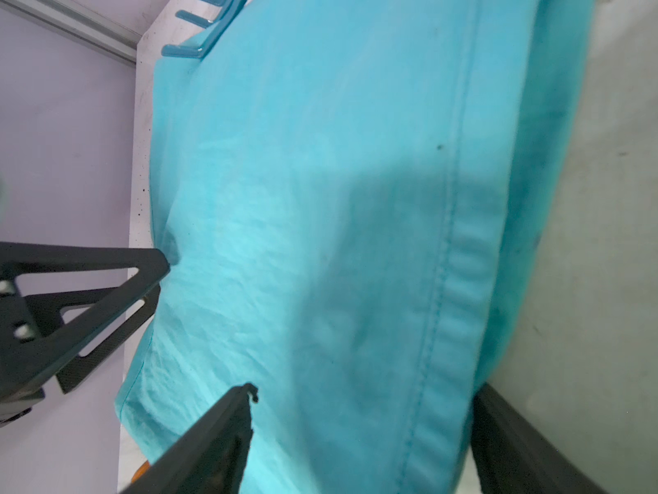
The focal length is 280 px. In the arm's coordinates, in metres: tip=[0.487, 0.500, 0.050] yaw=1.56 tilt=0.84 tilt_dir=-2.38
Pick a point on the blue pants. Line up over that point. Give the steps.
Blue pants: at (330, 193)
Spot straight below the gripper: (368, 397)
Error right in the image ≈ -0.012 m
Error up in the image ≈ 0.069 m
Image right, in the arm's axes = (cos(yaw), sin(yaw)) = (cos(1.56), sin(1.56)) = (0.011, 1.000)
Image up, in the arm's axes = (-sin(yaw), cos(yaw)) = (-1.000, 0.011)
Move = error right × image right + error up × image up = -0.012 × (0.011, 1.000) + 0.069 × (-1.000, 0.011) = (-0.069, -0.011) m
Goal = tip + move = (0.487, 0.500) + (-0.069, -0.011) = (0.418, 0.489) m
Distance to move = √((-0.069)² + (-0.011)²) = 0.070 m
Lined up to begin with (within 0.02 m)? 0.070 ≥ 0.02, so no
